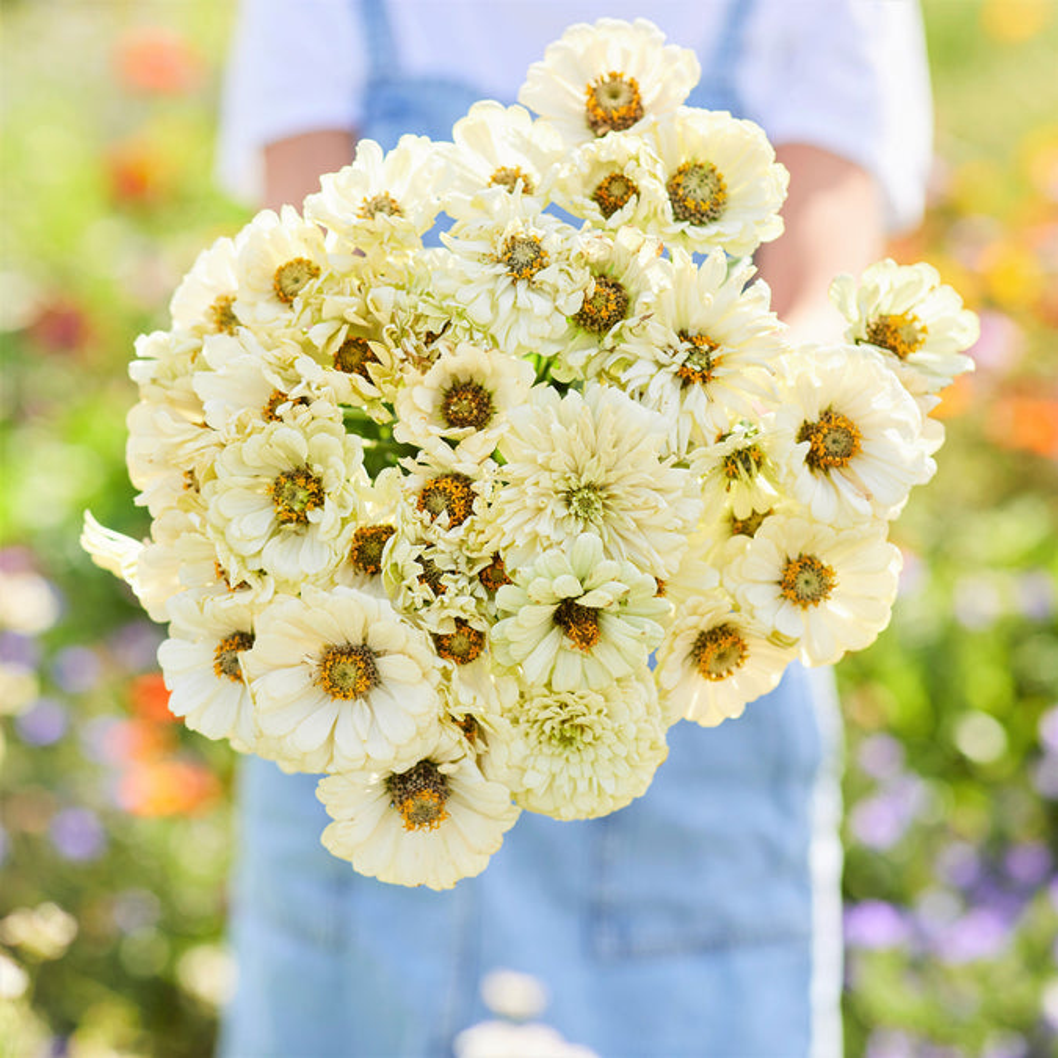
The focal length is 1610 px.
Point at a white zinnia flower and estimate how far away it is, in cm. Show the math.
Pixel: (590, 481)
Edge pixels: (500, 452), (699, 513)
Span in the image = sqrt((699 - 500)^2 + (513 - 452)^2) = 208 px
Actual span ≈ 7.7 cm
Depth = focal length * actual span / span in the image = 1610 * 7.7 / 208 = 59.6 cm
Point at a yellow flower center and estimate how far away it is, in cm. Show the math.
Pixel: (420, 795)
Edge pixels: (414, 765), (427, 829)
Span in the image = sqrt((427 - 414)^2 + (829 - 765)^2) = 65 px
Actual span ≈ 2.5 cm
Depth = focal length * actual span / span in the image = 1610 * 2.5 / 65 = 61.9 cm
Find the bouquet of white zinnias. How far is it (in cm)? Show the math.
Pixel: (516, 458)
Edge pixels: (184, 715), (892, 264)
Span in the image = sqrt((892 - 184)^2 + (715 - 264)^2) = 839 px
Actual span ≈ 32.0 cm
Depth = focal length * actual span / span in the image = 1610 * 32.0 / 839 = 61.4 cm
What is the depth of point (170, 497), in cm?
64.1
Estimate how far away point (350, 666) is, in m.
0.607
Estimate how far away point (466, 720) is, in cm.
61.7
